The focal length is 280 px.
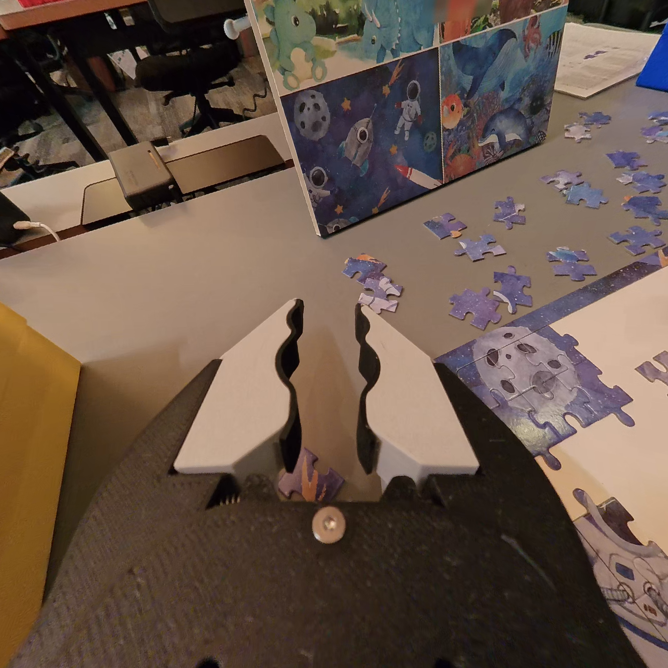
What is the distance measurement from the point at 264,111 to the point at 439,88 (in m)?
2.545

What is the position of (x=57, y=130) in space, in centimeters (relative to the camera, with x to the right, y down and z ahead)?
(-236.1, -174.0, 239.4)

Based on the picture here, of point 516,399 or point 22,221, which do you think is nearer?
point 516,399

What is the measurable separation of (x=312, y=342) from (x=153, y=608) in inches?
6.99

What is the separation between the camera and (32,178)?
158.3cm

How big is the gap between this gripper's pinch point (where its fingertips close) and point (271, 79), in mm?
185

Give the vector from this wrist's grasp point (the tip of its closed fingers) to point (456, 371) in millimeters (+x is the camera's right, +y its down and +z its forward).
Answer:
(84, 40, 39)

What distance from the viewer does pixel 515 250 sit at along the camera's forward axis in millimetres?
248

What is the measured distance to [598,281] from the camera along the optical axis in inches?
8.61

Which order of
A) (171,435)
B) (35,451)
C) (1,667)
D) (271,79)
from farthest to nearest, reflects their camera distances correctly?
1. (271,79)
2. (35,451)
3. (1,667)
4. (171,435)

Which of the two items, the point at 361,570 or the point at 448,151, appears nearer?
the point at 361,570

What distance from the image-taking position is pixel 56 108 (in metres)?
1.304

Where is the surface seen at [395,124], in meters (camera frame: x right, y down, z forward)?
(0.056, -0.189, 0.254)

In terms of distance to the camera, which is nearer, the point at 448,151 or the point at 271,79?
the point at 271,79

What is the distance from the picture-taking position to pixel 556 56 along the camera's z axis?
286mm

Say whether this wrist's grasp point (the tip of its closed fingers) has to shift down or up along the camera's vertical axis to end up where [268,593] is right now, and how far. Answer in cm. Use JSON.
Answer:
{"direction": "down", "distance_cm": 5.4}

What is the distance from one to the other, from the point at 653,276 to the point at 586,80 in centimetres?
39.4

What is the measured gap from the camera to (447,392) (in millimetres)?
83

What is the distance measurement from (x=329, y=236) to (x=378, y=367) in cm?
21.3

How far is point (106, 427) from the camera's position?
0.192 metres

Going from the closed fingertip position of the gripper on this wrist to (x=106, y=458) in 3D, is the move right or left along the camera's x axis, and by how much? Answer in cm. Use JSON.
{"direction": "left", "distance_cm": 14.7}

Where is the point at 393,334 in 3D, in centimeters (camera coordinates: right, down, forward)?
(2.3, 0.0, 10.9)

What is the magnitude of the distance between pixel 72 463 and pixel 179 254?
0.194 m

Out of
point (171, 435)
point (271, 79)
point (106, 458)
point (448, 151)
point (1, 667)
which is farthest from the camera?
point (448, 151)

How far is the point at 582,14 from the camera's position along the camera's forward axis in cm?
150.2

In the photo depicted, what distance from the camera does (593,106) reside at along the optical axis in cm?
36.9

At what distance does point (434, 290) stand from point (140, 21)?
65.11 inches
